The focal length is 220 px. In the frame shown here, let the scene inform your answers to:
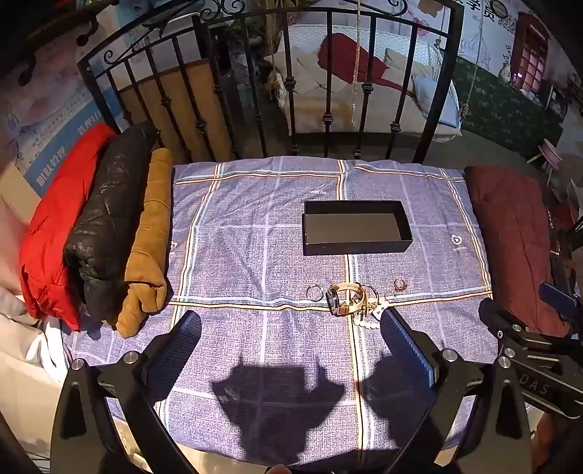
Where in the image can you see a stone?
(399,283)

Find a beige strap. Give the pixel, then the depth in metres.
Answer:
[346, 297], 0.366 metres

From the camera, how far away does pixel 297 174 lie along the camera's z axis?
0.512m

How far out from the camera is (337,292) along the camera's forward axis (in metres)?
0.374

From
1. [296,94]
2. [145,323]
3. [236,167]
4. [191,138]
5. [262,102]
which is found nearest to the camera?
[145,323]

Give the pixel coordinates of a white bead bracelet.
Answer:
[364,323]

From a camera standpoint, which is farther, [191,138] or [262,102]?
[262,102]

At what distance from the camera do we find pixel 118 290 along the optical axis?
11.31 inches

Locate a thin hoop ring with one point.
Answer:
(314, 292)

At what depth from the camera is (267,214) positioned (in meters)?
0.455

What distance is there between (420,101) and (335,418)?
148.9 centimetres

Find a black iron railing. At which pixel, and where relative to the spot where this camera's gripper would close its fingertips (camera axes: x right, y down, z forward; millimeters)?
[291,91], offset (1, -496, 427)

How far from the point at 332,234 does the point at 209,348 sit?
11.91 inches

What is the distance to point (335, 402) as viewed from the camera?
262mm

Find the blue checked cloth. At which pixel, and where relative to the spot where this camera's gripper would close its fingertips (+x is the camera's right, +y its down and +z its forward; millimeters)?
(255, 255), offset (-66, -16, 276)

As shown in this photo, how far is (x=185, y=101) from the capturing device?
60.4 cm

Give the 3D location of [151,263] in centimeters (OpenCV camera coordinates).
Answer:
(-23.9, 3.0, 32.7)

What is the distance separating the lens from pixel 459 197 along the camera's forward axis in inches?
17.62

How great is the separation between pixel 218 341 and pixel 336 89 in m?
1.423

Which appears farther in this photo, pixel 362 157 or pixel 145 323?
pixel 362 157

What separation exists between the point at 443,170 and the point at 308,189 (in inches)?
15.94

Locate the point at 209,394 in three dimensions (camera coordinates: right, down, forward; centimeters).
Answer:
(-12.7, 23.0, 27.3)

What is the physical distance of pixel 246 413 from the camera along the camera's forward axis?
25.8 centimetres
